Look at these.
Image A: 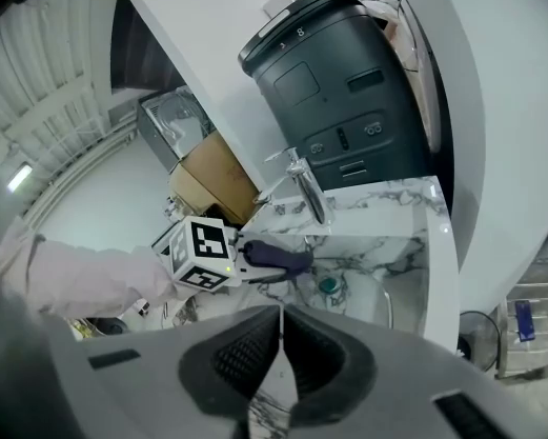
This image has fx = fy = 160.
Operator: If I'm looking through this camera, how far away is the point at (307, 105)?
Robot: 20.2 inches
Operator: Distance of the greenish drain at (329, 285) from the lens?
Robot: 13.7 inches
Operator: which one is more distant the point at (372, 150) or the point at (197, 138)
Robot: The point at (197, 138)
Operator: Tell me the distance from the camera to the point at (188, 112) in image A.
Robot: 51.3 inches
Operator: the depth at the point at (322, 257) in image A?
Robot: 14.5 inches
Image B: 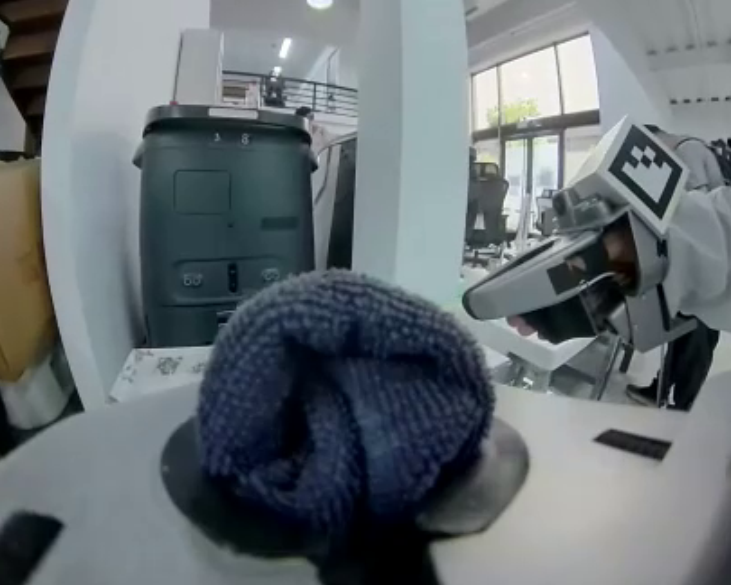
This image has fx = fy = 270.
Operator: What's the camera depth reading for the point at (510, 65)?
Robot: 179.2 inches
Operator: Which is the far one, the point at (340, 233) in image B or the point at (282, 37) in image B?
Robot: The point at (282, 37) in image B
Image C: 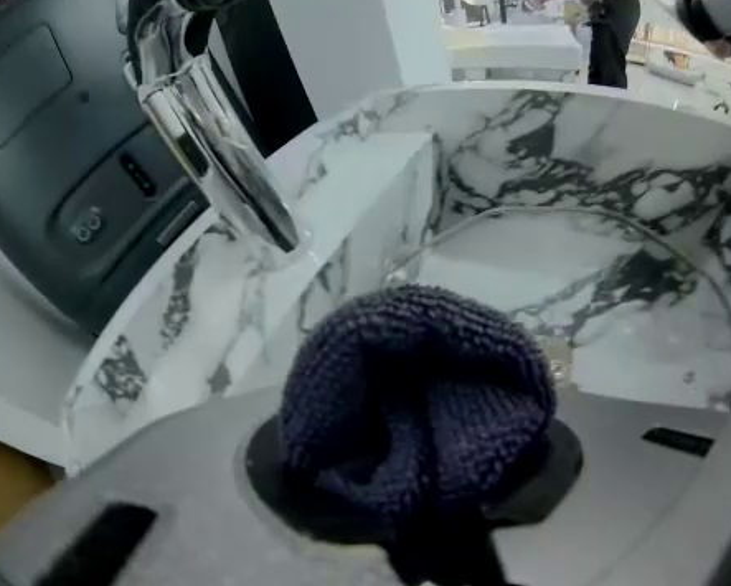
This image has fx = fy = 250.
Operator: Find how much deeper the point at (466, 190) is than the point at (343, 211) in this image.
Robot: 3.5 inches
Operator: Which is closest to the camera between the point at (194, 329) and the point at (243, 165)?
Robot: The point at (243, 165)
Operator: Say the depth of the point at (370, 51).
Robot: 10.8 inches
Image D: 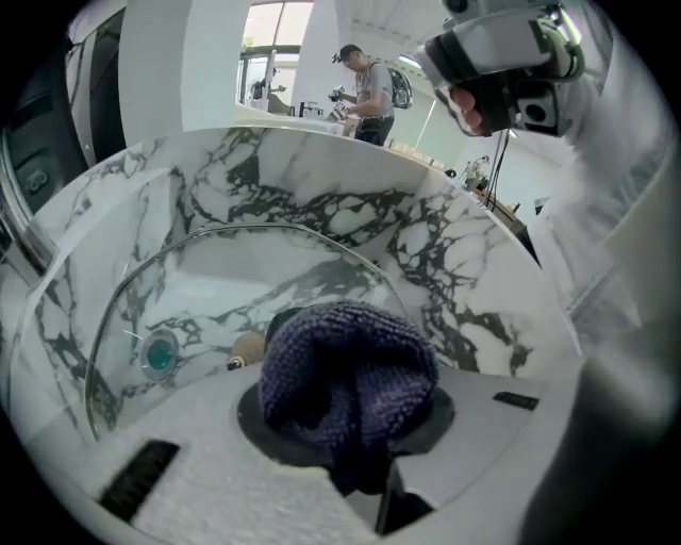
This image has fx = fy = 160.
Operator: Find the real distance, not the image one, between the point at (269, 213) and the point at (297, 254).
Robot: 2.9 inches
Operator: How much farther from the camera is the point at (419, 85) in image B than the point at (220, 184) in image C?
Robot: 14.4 inches
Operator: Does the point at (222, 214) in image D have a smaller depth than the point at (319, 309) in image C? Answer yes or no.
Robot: No
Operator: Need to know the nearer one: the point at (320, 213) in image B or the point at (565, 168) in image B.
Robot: The point at (320, 213) in image B
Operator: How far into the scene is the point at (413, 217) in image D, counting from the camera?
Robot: 7.2 inches
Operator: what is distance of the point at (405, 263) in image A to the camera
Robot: 9.2 inches
